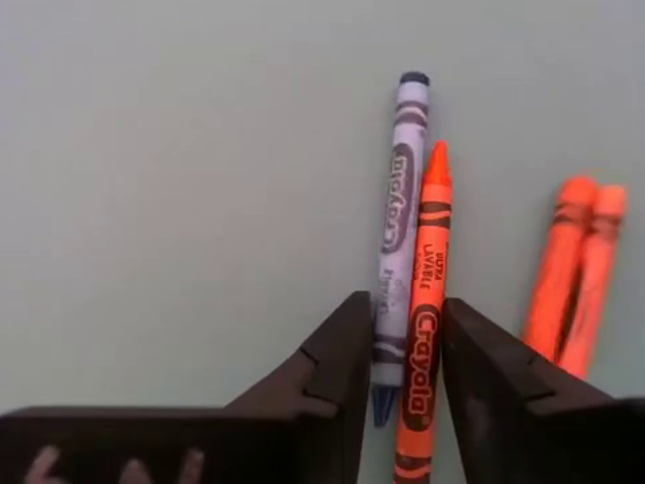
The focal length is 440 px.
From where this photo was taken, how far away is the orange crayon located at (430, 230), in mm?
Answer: Around 102 millimetres.
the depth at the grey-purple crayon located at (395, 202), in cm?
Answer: The depth is 10.4 centimetres.
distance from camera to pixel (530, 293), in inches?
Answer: Roughly 4.3 inches from the viewpoint.
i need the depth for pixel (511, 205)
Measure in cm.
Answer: The camera is 11.2 centimetres from pixel (511, 205).
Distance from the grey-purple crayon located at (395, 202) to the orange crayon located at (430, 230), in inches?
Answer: I'd say 0.4 inches.
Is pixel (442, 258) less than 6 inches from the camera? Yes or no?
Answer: yes
